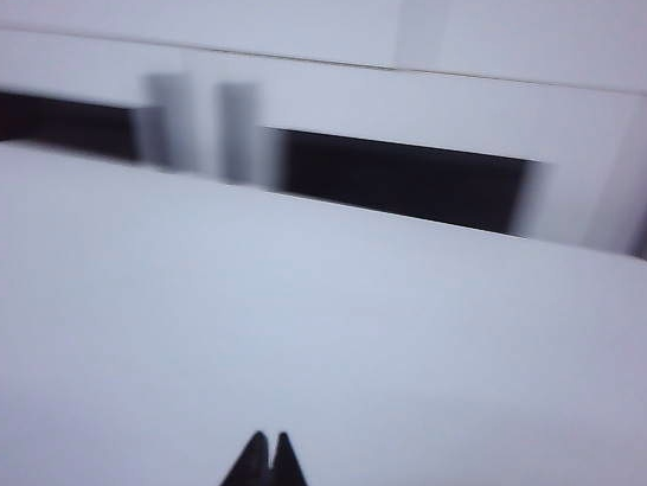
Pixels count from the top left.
| nearer the camera, the spot at (523, 228) or the tabletop at (289, 304) | The tabletop at (289, 304). |
| nearer the camera, the spot at (172, 321) or the spot at (308, 117) | The spot at (172, 321). |
| nearer the camera, the spot at (616, 379) or the spot at (420, 184) | The spot at (616, 379). |
| true distance the spot at (420, 184) to the tabletop at (289, 304) | 20.8 cm. |
| depth of the spot at (486, 454) | 29.4 cm. |
| the spot at (409, 403) depth | 32.0 cm. |
| spatial distance the spot at (523, 228) to the spot at (409, 403) | 26.9 cm. |
